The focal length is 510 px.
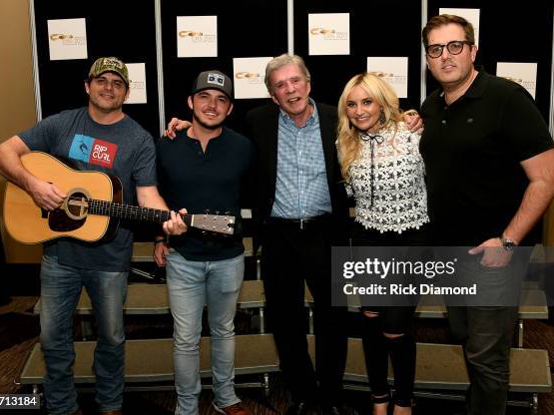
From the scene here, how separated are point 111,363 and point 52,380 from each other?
28cm

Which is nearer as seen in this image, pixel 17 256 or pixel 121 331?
pixel 121 331

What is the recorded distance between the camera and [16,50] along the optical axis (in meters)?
4.38

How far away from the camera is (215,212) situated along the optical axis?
7.11 feet

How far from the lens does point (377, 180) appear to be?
2059 mm

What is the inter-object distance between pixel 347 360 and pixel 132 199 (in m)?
1.42

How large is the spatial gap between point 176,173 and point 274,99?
56 cm

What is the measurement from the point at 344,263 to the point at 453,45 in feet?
3.29

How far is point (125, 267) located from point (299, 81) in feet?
3.73

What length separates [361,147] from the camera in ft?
7.05

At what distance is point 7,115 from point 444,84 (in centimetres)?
395

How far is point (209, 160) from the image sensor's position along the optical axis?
2.19 metres

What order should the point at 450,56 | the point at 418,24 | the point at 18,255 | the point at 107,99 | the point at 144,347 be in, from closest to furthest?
1. the point at 450,56
2. the point at 107,99
3. the point at 144,347
4. the point at 418,24
5. the point at 18,255

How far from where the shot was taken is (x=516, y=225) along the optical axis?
71.2 inches

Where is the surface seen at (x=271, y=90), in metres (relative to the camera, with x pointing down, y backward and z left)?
(-0.53, -2.30, 0.03)

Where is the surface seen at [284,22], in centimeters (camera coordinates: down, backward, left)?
(-140, -386, -6)

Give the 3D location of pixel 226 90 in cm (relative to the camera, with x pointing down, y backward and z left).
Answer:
(-50, -216, 22)

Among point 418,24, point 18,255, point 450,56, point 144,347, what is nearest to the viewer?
point 450,56

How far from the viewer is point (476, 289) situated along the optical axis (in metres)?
1.93

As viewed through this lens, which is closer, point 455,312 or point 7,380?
point 455,312

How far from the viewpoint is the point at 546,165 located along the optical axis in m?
1.75

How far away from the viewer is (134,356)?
112 inches
